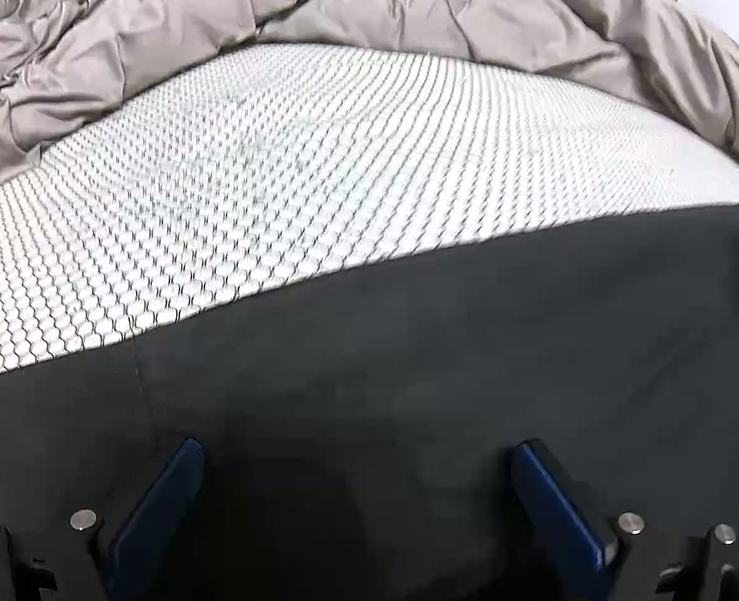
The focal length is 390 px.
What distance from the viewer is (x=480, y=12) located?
0.314m

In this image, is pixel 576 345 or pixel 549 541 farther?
pixel 576 345

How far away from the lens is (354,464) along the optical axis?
10.7cm

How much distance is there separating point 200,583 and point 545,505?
3.92 inches

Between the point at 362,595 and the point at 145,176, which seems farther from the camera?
the point at 145,176

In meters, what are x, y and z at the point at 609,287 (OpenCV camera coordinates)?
(0.109, -0.008, 0.152)

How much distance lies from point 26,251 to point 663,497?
1.018 feet

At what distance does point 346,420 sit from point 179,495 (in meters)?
0.055

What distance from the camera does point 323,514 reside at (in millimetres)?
98

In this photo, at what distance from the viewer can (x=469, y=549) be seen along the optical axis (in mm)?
94

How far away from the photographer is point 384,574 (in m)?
0.089

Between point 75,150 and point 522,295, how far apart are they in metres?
0.291

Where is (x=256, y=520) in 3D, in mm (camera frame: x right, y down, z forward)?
(-33, 63, 95)

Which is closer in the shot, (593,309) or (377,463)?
(377,463)

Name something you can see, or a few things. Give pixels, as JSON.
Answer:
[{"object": "white mattress", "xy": [240, 185]}, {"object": "crumpled grey duvet", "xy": [177, 29]}]

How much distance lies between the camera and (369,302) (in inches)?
5.43

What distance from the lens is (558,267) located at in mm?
156

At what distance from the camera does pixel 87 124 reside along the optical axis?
0.224m
